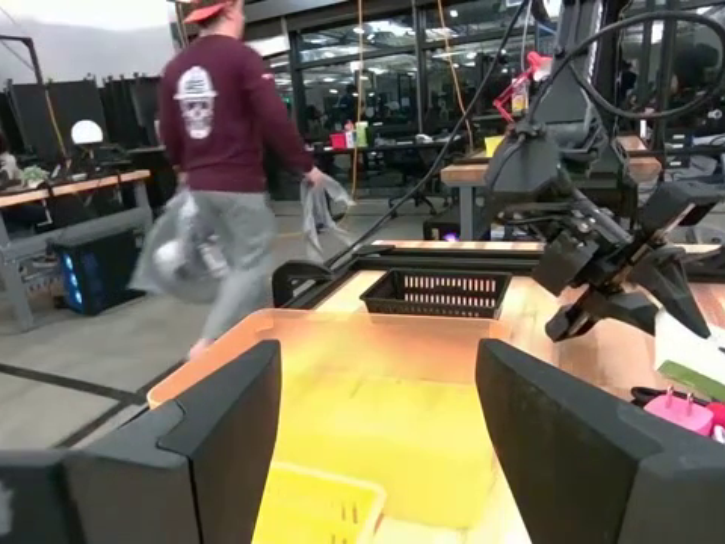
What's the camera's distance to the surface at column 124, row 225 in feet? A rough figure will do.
I'd say 10 ft.

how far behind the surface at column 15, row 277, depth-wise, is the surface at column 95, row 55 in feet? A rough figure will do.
That's about 5 ft.

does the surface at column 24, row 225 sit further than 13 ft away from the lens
No

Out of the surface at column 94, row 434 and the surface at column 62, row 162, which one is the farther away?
I think the surface at column 62, row 162.

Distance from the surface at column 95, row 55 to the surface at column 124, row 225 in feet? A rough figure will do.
They're about 7 ft apart.

